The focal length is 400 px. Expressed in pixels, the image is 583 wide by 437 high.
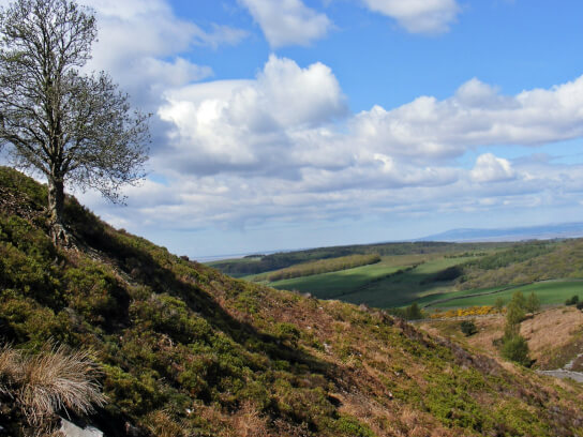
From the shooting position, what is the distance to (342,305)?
31442mm

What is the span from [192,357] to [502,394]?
751 inches

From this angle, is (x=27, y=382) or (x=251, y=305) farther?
(x=251, y=305)

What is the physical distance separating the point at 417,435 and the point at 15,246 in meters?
16.7

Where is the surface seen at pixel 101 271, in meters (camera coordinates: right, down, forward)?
(-7.85, 2.19, 16.07)

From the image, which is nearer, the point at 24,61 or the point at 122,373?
the point at 122,373

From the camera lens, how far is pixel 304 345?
72.5 feet

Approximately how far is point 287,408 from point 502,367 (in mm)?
22972

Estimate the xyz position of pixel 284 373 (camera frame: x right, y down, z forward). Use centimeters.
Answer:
(-30, 625, 1604)

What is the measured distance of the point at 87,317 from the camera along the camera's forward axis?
42.8 feet

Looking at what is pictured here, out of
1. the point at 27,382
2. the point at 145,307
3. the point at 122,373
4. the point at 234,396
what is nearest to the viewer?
the point at 27,382

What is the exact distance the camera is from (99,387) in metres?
8.63

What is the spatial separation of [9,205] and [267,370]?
45.4 feet

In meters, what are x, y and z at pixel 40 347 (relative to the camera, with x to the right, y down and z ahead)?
(-6.07, 3.12, 9.35)

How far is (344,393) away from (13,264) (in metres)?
13.5

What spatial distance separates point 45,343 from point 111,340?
309 centimetres

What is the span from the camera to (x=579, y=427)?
74.0 ft

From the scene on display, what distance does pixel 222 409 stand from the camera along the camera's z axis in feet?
38.4

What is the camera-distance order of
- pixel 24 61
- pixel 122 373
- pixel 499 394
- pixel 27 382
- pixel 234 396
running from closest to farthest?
pixel 27 382 < pixel 122 373 < pixel 234 396 < pixel 24 61 < pixel 499 394

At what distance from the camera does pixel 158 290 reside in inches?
764

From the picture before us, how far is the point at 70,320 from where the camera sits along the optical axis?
455 inches

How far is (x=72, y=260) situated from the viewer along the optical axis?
16110 millimetres

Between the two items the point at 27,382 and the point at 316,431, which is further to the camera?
the point at 316,431
